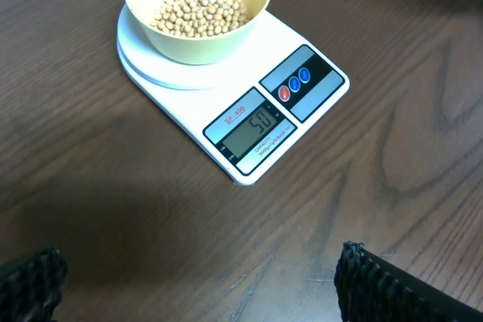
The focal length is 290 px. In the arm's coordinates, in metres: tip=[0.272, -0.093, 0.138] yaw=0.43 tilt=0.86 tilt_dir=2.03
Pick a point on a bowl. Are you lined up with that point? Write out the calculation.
Bowl: at (193, 45)
Where the gripper would land, going straight down: (207, 276)
Gap right in the image ~ -0.009 m
Gap up in the image ~ 0.157 m
Image right, in the arm's axes = (cos(yaw), sin(yaw)) = (cos(0.43), sin(0.43)) = (0.909, 0.417)
Image up, in the arm's axes = (-sin(yaw), cos(yaw)) = (-0.417, 0.909)
Move = gap right * image right + gap up * image up = -0.009 * (0.909, 0.417) + 0.157 * (-0.417, 0.909) = (-0.074, 0.139) m
Goal = tip + move = (0.272, -0.093) + (-0.074, 0.139) = (0.198, 0.046) m
Distance to move = sqrt((-0.074)**2 + 0.139**2) = 0.157 m
Lined up (within 0.02 m)? 0.157 >= 0.02, so no
